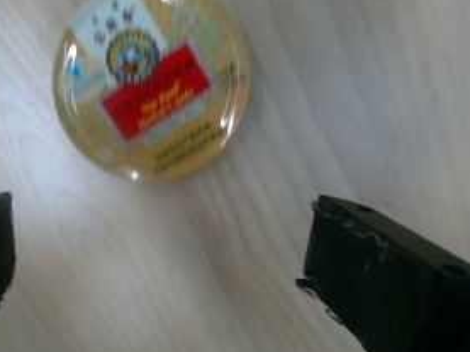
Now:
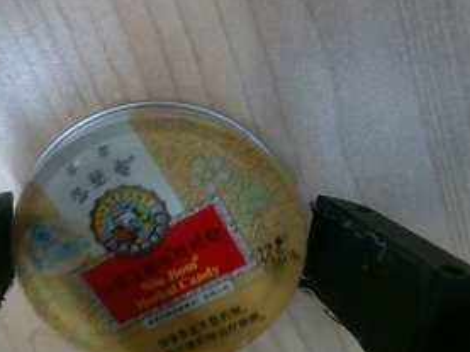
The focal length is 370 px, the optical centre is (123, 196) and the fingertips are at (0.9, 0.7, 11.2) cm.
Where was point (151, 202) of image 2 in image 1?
[146, 41]
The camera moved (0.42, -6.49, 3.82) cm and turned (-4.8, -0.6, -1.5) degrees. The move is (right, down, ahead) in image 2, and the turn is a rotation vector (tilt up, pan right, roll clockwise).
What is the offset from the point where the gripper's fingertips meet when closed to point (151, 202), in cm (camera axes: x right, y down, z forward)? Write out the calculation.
Same point in image 1: (146, 41)
Lens distortion: small
Without the rotation = (146, 41) rotated by (4.8, 0.6, 1.5) degrees = (156, 4)
Shift in y = 4 - 202 = -198 px
Pixels from centre = 4 - 196 = -192 px
Depth = (focal length · move down - pixels from centre · move ahead) / shift = (370 · (-6.49) - (-192) · 3.82) / (-198) = (-2401.3 - (-733.44)) / (-198) = -1667.86 / (-198) = 8.4 cm
Right of the camera = (x - centre x) · depth / focal length = (151 - 123) · 8.4 / 370 = 0.6 cm
Down from the camera = (y - centre y) · depth / focal length = (202 - 196) · 8.4 / 370 = 0.1 cm
Offset = (right, down, depth) - fingertips = (0.6, 0.1, 8.4) - (0.9, 0.7, 11.2) = (-0.3, -0.6, -2.8) cm
Between the fingers? maybe
